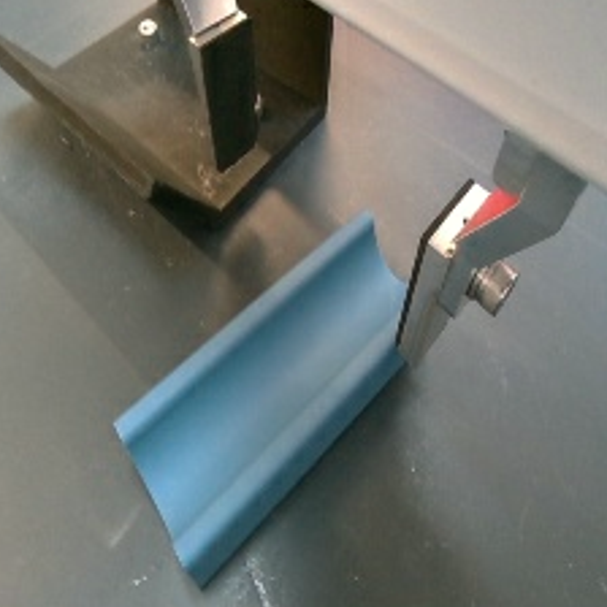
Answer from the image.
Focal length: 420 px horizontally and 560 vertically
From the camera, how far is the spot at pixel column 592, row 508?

About 0.134 metres

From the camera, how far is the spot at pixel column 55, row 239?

About 0.174 metres

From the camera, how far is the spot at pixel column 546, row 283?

About 0.173 metres

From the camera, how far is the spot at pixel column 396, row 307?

About 0.155 metres

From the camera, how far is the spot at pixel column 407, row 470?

About 0.137 metres

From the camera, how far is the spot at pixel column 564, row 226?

About 0.188 metres

